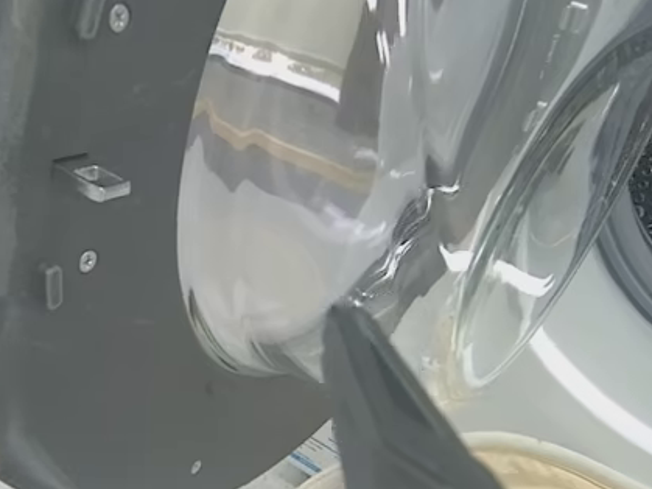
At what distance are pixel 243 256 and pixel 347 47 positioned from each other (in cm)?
7.8

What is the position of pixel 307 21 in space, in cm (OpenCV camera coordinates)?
(-0.6, -6.8, 23.5)

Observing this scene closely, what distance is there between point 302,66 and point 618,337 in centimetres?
47.2

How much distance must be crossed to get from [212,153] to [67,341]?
0.075 metres

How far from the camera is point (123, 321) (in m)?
0.241

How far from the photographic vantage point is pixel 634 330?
62.5cm

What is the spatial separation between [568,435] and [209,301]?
1.523 ft

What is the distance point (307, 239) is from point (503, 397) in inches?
17.57

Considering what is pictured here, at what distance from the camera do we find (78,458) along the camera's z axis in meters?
0.249

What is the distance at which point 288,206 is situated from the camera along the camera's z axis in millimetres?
259

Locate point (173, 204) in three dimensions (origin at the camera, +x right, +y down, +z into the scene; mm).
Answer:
(-48, -13, 239)

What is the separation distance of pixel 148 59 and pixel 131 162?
3.0cm

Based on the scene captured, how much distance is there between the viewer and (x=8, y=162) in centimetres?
16.7

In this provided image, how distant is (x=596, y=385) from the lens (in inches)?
25.56

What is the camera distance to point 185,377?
296 millimetres

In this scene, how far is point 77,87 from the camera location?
17.7 centimetres

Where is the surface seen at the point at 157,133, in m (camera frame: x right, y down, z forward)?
(-0.048, -0.032, 0.214)

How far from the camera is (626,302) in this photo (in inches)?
24.49
